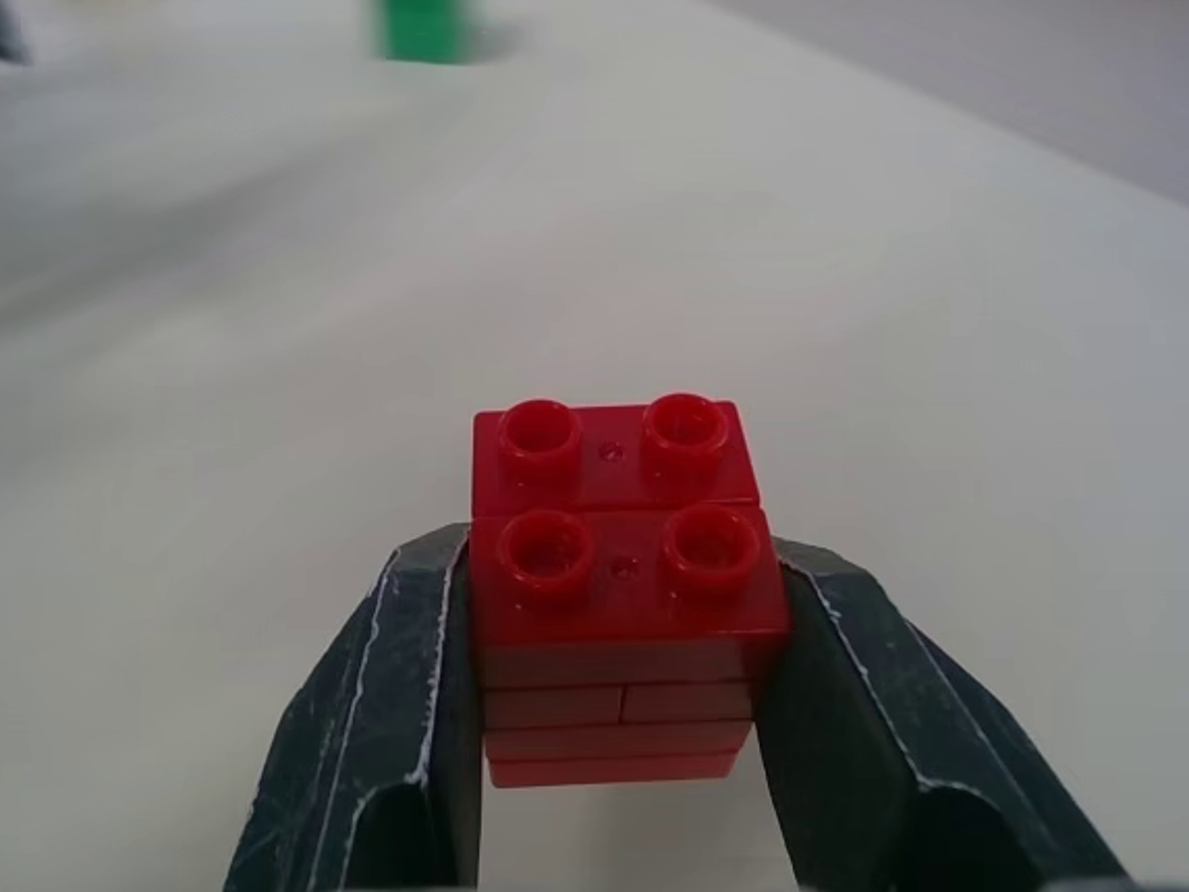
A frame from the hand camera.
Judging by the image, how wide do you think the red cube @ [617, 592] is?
The width across the red cube @ [617, 592] works out to 29 mm.
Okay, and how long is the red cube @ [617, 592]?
The estimated length of the red cube @ [617, 592] is 44 mm.
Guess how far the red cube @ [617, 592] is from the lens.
The red cube @ [617, 592] lies at roughly 77 mm from the camera.
